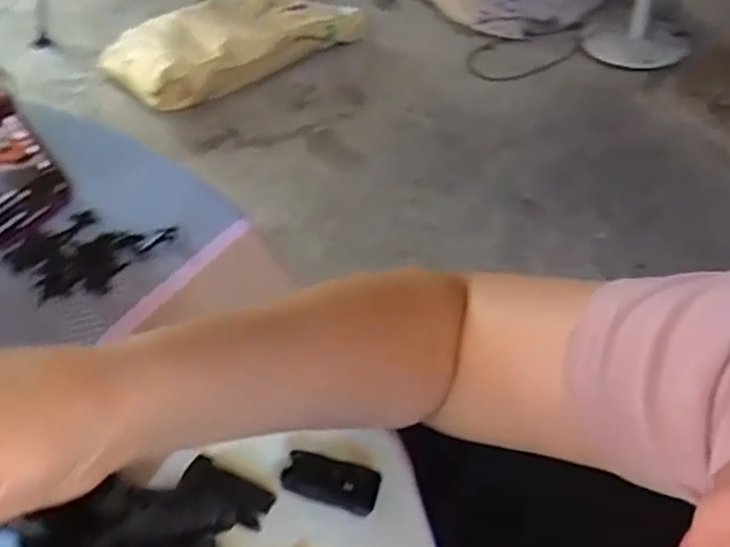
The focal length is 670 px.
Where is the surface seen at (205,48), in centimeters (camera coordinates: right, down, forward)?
(-51.9, -73.3, 216.9)

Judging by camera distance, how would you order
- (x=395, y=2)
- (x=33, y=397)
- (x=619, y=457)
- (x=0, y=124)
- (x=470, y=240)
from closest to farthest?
(x=33, y=397) → (x=619, y=457) → (x=0, y=124) → (x=470, y=240) → (x=395, y=2)

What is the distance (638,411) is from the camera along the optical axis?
264mm

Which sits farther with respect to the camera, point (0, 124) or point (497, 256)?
point (497, 256)

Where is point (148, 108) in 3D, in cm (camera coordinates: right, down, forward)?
(-63.7, -48.7, 196.1)

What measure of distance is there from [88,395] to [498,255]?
60.90 inches

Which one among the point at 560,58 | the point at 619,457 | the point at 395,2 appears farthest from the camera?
the point at 395,2

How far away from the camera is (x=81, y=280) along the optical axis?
0.420 m

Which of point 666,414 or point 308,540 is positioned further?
point 308,540

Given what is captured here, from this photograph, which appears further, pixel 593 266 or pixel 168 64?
pixel 168 64

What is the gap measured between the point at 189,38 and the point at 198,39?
3.0 cm

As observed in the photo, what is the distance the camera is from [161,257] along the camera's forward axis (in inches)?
17.26

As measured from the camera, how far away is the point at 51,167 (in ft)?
1.553

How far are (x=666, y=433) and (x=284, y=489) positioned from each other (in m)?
0.171

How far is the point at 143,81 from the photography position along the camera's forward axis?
2071mm

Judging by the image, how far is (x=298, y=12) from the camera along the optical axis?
96.41 inches

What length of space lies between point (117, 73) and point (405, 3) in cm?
117.5

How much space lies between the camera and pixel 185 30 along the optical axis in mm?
2147

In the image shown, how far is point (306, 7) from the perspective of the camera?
246.9 centimetres

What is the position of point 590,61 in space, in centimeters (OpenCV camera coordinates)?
(79.0, -74.4, 233.9)

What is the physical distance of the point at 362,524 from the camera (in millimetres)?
313

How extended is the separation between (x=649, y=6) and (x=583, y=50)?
0.245m

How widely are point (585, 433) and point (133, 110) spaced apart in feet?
6.592
